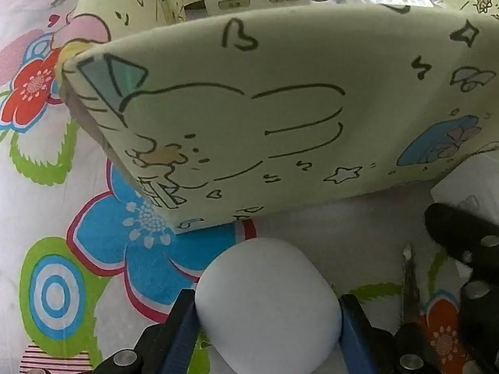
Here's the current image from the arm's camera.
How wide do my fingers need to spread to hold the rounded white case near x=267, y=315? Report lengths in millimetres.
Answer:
46
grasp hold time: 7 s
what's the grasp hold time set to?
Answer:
7 s
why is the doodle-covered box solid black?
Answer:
It isn't black, it's pale yellow with drawings on it.
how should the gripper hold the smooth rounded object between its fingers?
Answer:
Gently, from both sides
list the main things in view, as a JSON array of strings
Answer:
["rounded white object", "pale yellow box with doodles", "floral cloth", "black gripper fingers"]
